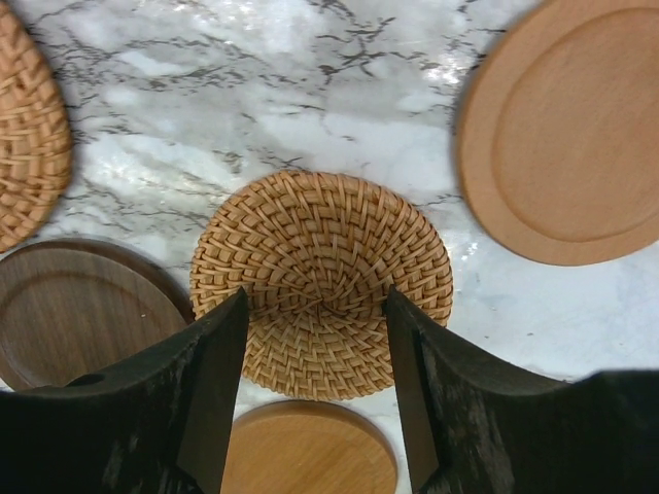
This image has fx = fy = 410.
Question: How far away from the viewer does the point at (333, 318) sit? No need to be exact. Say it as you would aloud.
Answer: One hundred fifty-five millimetres

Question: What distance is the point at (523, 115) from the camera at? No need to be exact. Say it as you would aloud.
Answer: One hundred twenty-four millimetres

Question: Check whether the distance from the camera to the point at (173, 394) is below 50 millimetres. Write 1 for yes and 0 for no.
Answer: 0

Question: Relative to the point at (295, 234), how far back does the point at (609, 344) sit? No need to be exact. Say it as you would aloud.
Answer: Twenty-three millimetres

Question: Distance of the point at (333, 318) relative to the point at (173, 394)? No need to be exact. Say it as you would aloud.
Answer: Eighty-one millimetres

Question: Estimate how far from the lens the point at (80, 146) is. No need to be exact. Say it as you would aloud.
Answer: One hundred thirty-six millimetres

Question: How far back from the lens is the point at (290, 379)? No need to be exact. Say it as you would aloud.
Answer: One hundred sixty-six millimetres

